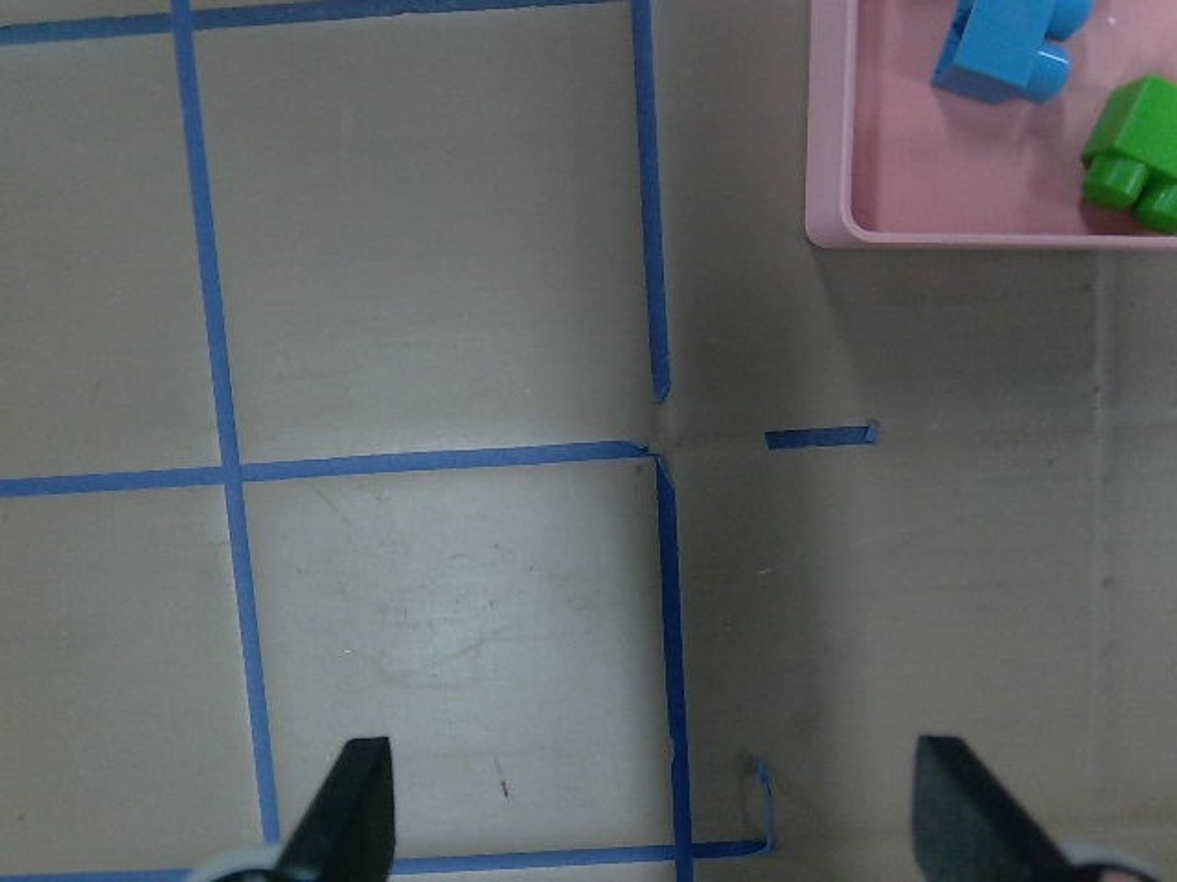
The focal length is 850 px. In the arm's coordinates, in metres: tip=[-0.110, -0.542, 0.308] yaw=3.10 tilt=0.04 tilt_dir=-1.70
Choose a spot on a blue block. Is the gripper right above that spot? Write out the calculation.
Blue block: pixel (999, 59)
Where the gripper would land: (618, 506)
Gap right in the image ~ 0.187 m
Gap up in the image ~ 0.222 m
Image right, in the arm's axes = (cos(yaw), sin(yaw)) = (cos(3.10), sin(3.10)) = (-0.999, 0.042)
Image up, in the arm's axes = (-sin(yaw), cos(yaw)) = (-0.042, -0.999)
Move = gap right * image right + gap up * image up = 0.187 * (-0.999, 0.042) + 0.222 * (-0.042, -0.999) = (-0.196, -0.214) m
Target = tip + move = (-0.110, -0.542) + (-0.196, -0.214) = (-0.306, -0.756) m
Distance to move = sqrt((-0.196)**2 + (-0.214)**2) = 0.290 m
Lined up (within 0.02 m)? 0.290 >= 0.02, so no
